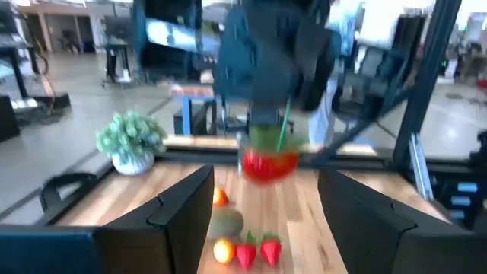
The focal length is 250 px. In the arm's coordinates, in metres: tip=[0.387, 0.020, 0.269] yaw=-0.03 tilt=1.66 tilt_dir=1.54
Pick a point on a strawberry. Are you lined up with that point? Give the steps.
Strawberry: pixel (269, 163)
Where the gripper would land if lowered vertically: (267, 181)
Gap right in the picture ≈ 0.000 m
Gap up in the picture ≈ -0.001 m
Picture right, in the arm's axes = (cos(yaw), sin(yaw)) = (cos(-0.03), sin(-0.03)) = (1.000, -0.030)
Picture up, in the arm's axes = (-sin(yaw), cos(yaw)) = (0.030, 1.000)
Move = gap right · picture right + gap up · picture up = 0.000 · (1.000, -0.030) + (-0.001) · (0.030, 1.000) = (0.000, -0.001) m
Target = tip + move = (0.387, 0.020) + (0.000, -0.001) = (0.387, 0.019) m
Length of the move = √(0.000² + (-0.001)²) = 0.001 m
Lined up (within 0.02 m)? 0.001 < 0.02, so yes
